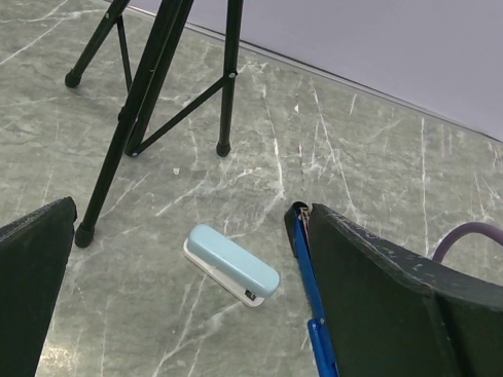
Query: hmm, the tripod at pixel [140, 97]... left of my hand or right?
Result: left
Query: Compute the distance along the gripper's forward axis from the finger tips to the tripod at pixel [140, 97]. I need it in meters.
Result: 0.160
